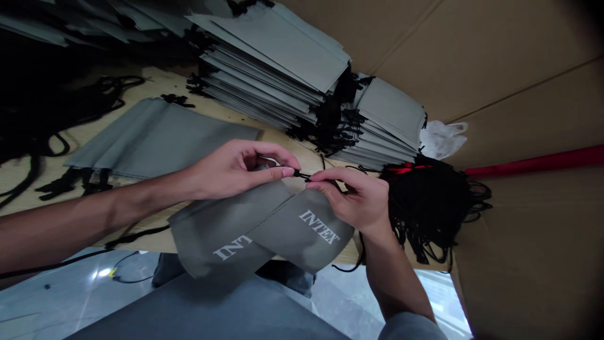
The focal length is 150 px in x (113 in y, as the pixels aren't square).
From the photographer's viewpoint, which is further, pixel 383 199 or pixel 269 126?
pixel 269 126

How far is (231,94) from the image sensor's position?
25.1 centimetres

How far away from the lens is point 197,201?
0.212 meters

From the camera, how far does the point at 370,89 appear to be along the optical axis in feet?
1.103

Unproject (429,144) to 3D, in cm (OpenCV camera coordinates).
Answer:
(41.1, -11.4, 47.2)

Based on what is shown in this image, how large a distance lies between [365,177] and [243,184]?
0.131m

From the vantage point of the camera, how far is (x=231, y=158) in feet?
0.502

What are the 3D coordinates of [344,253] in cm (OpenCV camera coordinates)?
(8.4, 20.5, 27.7)

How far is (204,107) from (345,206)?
0.351 meters

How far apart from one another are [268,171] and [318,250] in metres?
0.197

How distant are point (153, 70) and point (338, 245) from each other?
55.5cm

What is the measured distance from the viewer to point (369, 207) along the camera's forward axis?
6.61 inches

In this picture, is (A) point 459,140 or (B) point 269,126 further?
(A) point 459,140

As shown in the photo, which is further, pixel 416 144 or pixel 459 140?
pixel 459 140

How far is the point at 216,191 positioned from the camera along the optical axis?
0.473 feet

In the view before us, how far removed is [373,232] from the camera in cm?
19.1

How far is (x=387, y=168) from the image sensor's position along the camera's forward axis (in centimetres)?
39.0

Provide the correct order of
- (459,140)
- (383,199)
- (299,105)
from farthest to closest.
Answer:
(459,140) > (299,105) > (383,199)

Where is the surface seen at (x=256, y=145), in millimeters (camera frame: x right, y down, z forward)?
(-50, -39, 169)

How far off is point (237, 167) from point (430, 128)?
54.6 cm

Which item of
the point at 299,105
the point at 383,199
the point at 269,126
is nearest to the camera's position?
the point at 383,199

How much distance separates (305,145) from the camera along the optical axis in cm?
33.9

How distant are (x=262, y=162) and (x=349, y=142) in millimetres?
194
